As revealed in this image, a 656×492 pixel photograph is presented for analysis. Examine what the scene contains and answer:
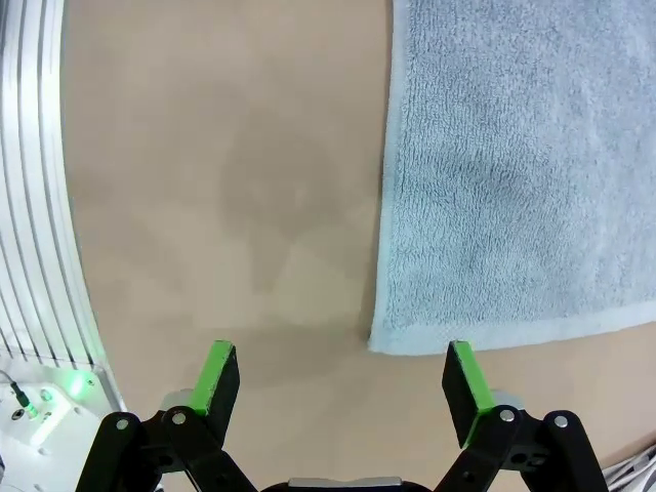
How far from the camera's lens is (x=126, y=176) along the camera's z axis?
0.479ft

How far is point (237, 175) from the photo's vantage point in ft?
0.492

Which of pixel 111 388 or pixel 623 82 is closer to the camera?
pixel 623 82

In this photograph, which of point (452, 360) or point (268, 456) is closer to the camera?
point (452, 360)

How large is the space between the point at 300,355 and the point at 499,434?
0.117 metres

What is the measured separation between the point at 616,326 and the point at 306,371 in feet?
0.668

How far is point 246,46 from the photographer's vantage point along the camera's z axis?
0.131 m

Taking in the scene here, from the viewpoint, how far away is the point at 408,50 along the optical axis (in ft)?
0.440

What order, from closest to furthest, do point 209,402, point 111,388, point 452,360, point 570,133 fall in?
point 209,402, point 452,360, point 570,133, point 111,388

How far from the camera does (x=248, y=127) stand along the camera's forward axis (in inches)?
5.62

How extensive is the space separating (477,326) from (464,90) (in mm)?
117

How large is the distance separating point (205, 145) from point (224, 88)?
2.5cm

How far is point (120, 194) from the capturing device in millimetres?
149

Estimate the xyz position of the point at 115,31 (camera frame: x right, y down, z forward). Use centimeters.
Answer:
(-9.4, -9.8, 12.2)

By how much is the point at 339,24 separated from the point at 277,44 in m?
0.027

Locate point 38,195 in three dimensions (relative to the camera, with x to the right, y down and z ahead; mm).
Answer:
(-283, -58, 276)

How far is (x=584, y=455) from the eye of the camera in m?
0.069

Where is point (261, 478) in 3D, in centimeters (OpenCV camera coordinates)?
(-4.7, 15.4, 22.1)

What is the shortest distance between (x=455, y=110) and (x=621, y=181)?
0.110 meters

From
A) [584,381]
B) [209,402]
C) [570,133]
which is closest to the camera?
[209,402]

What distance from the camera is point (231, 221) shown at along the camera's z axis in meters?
0.157

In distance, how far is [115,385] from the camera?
1.174 feet
